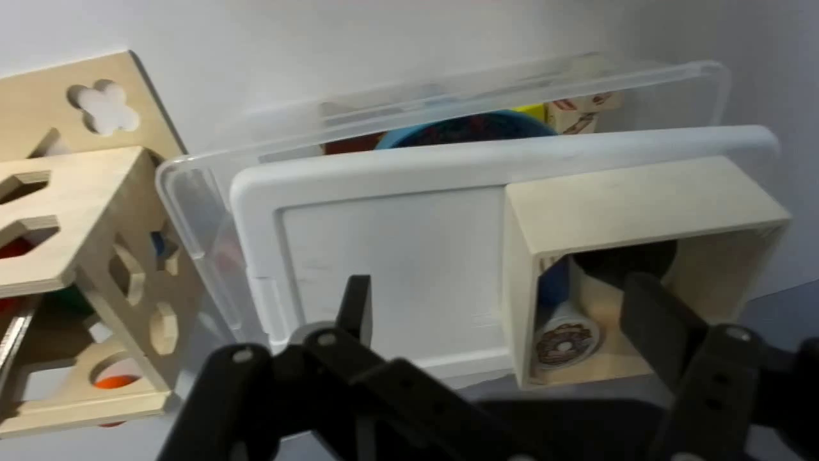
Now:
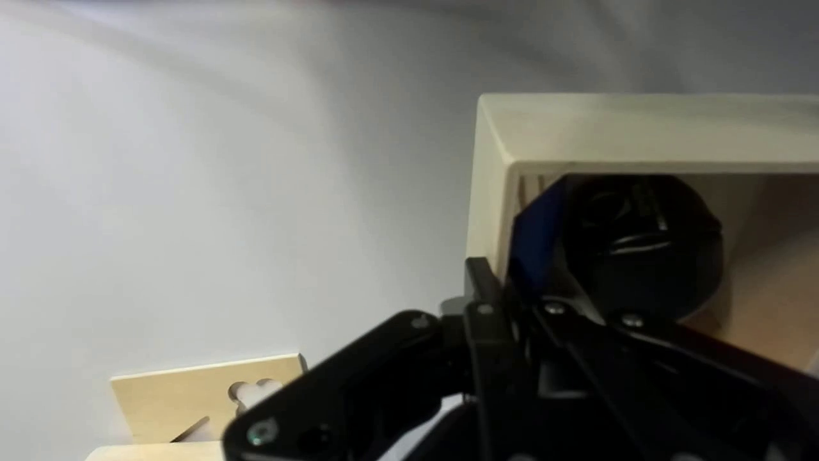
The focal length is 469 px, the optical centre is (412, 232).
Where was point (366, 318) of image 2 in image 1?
[187, 1]
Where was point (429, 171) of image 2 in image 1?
out of view
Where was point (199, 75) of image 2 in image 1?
out of view
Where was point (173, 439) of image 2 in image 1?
[29, 154]
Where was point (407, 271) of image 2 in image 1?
out of view
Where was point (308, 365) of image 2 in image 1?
[142, 62]
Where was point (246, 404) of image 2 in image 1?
[93, 115]
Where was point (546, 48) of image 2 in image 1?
out of view
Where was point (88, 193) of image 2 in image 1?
out of view
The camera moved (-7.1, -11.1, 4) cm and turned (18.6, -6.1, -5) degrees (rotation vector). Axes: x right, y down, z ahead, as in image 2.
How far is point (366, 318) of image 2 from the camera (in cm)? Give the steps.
Same point in image 1: (187, 1)
Lens distortion: small
Without the rotation = (187, 1) rotated by (-18.6, 6.1, 5) degrees = (276, 161)
Disparity in y = 161 − 318 = -157 px
Pixels from centre = 161 − 232 = -71 px
Depth = (focal length × move down − pixels from centre × move ahead) / disparity = (469 × (-11.1) − (-71) × 4) / (-157) = (-5205.9 − (-284)) / (-157) = -4921.9 / (-157) = 31.3 cm
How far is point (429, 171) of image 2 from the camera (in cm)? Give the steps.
Same point in image 1: out of view, so can't triangulate
Depth ≈ 27.8 cm
